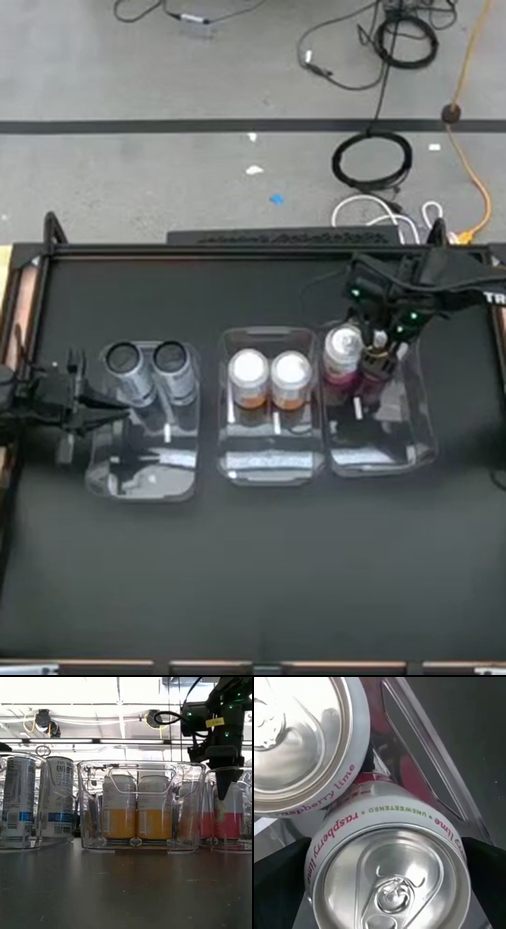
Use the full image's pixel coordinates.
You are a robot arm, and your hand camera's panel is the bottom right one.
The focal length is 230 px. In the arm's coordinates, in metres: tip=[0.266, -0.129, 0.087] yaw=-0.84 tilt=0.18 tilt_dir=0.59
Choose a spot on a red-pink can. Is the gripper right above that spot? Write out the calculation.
Red-pink can: pixel (389, 880)
Going straight down, the gripper lands at: (386, 842)
Offset right in the image: about -0.001 m
Offset up in the image: about -0.007 m
Image right, in the arm's axes = (cos(yaw), sin(yaw)) = (cos(-0.84), sin(-0.84)) = (0.667, -0.745)
Image up, in the arm's axes = (-sin(yaw), cos(yaw)) = (0.745, 0.667)
Move = offset right * image right + offset up * image up = -0.001 * (0.667, -0.745) + (-0.007) * (0.745, 0.667) = (-0.006, -0.004) m
Target = tip + move = (0.266, -0.129) + (-0.006, -0.004) = (0.260, -0.133) m
Length of the move = sqrt((-0.006)^2 + (-0.004)^2) = 0.007 m
Lined up (within 0.02 m)? 0.007 < 0.02, so yes
